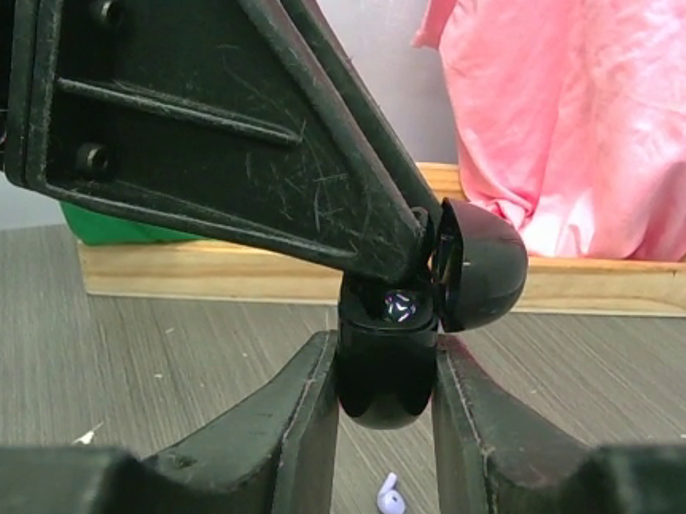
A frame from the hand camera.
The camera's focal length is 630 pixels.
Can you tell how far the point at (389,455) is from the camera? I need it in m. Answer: About 0.408 m from the camera.
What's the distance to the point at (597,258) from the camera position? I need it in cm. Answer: It's about 55.3 cm away.
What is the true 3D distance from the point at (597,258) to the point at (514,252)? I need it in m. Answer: 0.473 m
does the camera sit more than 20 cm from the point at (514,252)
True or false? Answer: false
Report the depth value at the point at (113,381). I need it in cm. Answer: Maybe 45.9 cm.
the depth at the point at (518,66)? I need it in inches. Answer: Close to 25.2 in.
